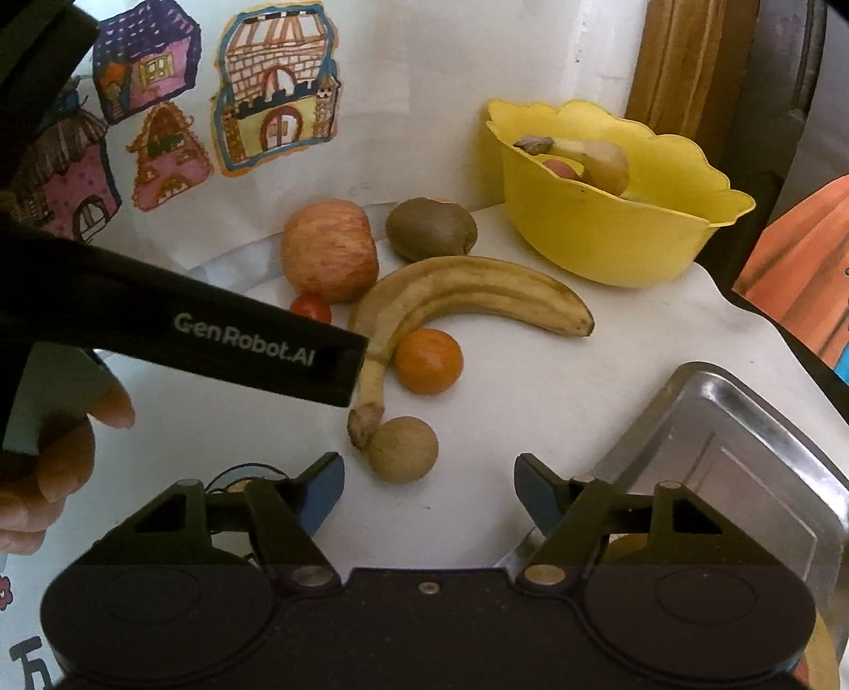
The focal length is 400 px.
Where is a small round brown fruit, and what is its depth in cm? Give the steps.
Position in the image: (403, 449)
Opposite edges: (371, 467), (434, 432)
Apparent span = √((434 − 371)² + (467 − 432)²) = 72 px
True span ≈ 3.0 cm
Depth = focal length × true span / apparent span = 400 × 3.0 / 72 = 16.7 cm
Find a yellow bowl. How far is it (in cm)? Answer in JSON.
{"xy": [609, 233], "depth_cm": 22.0}
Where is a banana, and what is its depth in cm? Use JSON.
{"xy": [467, 292], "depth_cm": 23.1}
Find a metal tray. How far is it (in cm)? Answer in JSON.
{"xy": [743, 462], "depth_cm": 18.1}
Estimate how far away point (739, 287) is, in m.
0.483
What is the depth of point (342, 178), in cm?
24.9
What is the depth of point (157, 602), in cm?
4.1
